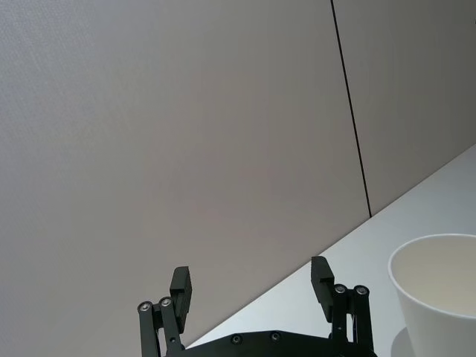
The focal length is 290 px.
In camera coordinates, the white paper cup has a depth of 24.5 centimetres.
